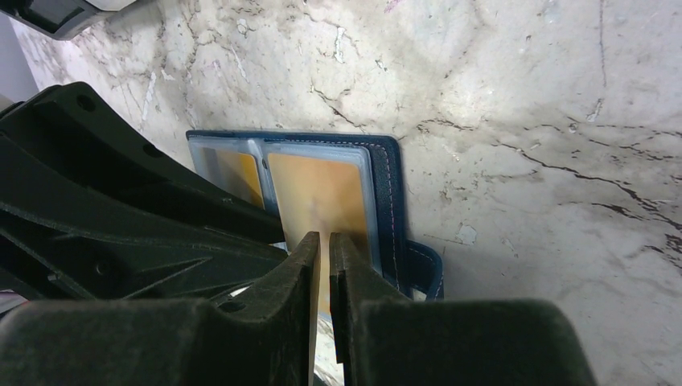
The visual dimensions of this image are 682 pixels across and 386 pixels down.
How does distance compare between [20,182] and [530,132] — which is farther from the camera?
[20,182]

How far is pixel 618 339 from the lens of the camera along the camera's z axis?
0.317ft

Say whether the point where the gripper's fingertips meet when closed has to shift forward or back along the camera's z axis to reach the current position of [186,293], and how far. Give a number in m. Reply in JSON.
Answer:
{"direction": "forward", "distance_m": 0.021}

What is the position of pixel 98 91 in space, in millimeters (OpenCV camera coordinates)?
(-240, -102, 337)

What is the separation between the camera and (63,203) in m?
0.124

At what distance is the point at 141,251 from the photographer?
15.3 centimetres

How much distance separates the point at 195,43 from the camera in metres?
0.187

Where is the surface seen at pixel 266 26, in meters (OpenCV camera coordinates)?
(-0.032, -0.071, 0.145)

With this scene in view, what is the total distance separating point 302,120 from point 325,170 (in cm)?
2.6

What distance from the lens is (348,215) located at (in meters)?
0.145

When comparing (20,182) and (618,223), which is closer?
(618,223)

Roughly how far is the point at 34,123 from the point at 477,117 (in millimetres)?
168

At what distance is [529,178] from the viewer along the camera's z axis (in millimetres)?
97

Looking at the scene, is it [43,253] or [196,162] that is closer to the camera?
[43,253]

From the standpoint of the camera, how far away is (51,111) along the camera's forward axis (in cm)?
14.0

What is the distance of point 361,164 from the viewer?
0.425 ft

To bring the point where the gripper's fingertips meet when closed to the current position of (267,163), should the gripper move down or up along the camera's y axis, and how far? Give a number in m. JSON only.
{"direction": "up", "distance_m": 0.034}

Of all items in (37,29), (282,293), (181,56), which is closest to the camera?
(282,293)

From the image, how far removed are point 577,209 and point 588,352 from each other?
0.047m

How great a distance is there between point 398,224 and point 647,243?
0.072 m

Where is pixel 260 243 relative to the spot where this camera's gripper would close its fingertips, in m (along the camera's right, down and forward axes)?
(-0.032, 0.004, 0.016)

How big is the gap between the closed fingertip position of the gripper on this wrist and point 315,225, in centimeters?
1.4

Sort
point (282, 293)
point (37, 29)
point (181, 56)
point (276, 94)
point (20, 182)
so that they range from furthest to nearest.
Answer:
1. point (37, 29)
2. point (181, 56)
3. point (276, 94)
4. point (20, 182)
5. point (282, 293)

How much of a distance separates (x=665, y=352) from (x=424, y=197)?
0.076 m

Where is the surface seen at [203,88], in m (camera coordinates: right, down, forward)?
(-0.081, -0.061, 0.199)

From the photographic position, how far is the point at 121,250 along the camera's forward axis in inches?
6.01

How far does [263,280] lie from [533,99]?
8.4cm
